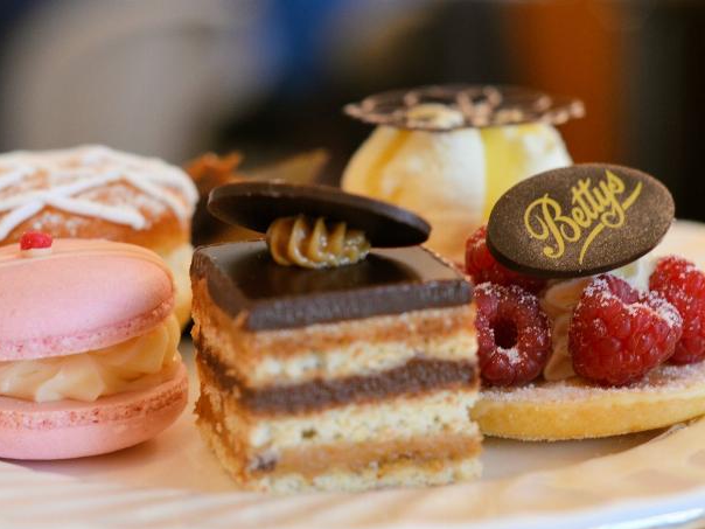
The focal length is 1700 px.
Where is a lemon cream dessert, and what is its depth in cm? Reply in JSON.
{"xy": [454, 151], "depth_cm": 37.7}
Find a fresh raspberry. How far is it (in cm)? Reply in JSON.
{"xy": [621, 332], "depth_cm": 31.2}
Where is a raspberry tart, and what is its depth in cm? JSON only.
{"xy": [595, 312], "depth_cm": 31.5}
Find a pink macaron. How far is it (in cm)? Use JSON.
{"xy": [35, 341], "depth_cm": 30.0}
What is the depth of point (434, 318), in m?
0.289
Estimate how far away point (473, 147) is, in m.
0.378
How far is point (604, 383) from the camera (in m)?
0.319
